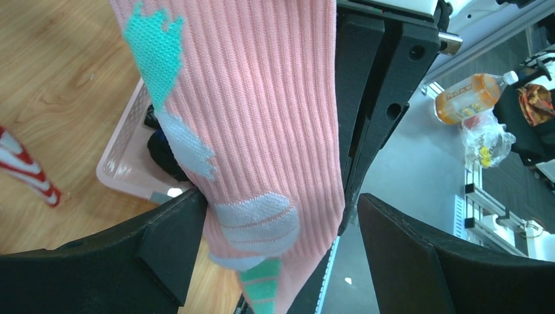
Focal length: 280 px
**Question:** how far the pink sock from gripper fingers
Measure in millimetres. No need to be exact.
**Answer:** 75 mm.

**Question:** The pink basket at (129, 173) sits on which side of the fingers, left or right?
**Answer:** Left.

**Question:** With 100 mm more along my pointing direction, would I still be short of the pink basket?
**Answer:** Yes.

